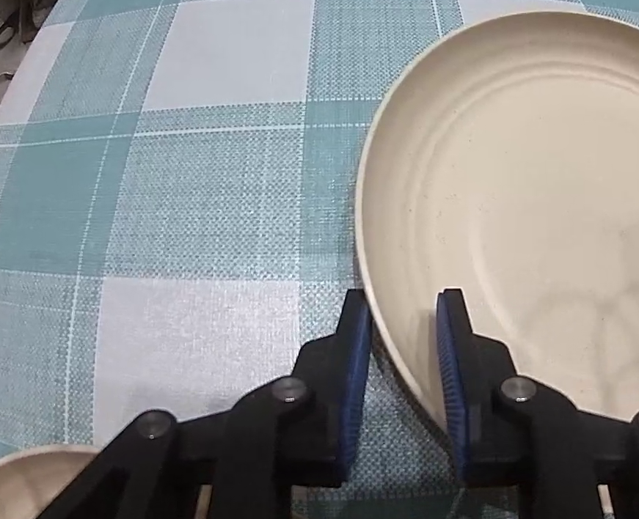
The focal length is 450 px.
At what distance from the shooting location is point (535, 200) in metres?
0.149

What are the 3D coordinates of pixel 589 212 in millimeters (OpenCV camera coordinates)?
(99, -15, 145)

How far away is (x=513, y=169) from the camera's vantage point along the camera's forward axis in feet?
0.501

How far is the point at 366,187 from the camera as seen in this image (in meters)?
0.135

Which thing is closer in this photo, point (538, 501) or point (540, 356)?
point (538, 501)

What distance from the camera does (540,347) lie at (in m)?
0.132

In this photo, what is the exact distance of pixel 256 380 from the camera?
142 mm

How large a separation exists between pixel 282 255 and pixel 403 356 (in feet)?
0.196

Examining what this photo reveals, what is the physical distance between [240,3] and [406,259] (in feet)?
0.531

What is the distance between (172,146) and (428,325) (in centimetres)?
12.2

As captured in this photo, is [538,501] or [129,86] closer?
[538,501]

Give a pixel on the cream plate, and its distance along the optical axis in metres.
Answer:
(584, 225), 0.144 metres

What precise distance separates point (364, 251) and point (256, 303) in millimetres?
46

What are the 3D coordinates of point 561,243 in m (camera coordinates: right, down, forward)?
(0.085, -0.004, 0.143)

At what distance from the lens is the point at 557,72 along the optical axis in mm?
160

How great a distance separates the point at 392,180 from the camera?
0.147m

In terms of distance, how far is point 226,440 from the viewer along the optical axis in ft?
0.231

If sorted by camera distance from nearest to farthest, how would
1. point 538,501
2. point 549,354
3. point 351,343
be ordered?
1. point 538,501
2. point 351,343
3. point 549,354
